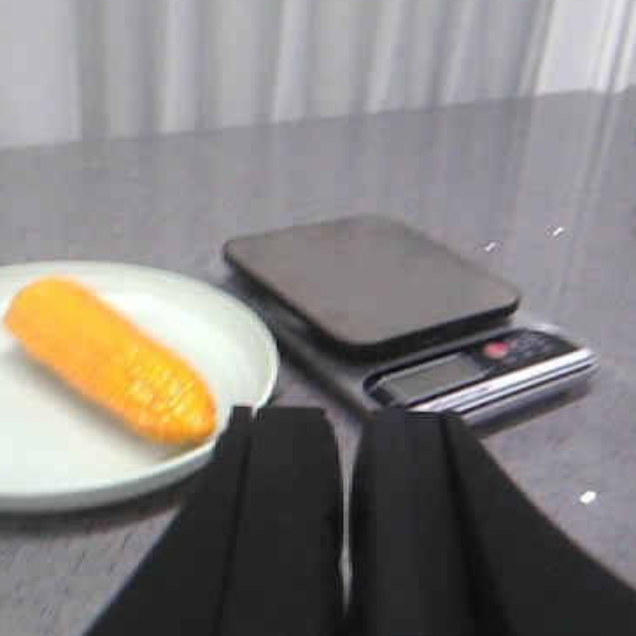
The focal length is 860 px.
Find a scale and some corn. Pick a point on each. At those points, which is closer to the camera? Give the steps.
Scale: pixel (381, 310), depth ≈ 45.2 cm
Corn: pixel (62, 323), depth ≈ 39.9 cm
Comparison: 39.9 < 45.2
Closer: corn
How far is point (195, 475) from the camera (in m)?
0.369
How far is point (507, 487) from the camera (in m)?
0.093
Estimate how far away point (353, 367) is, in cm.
42.5
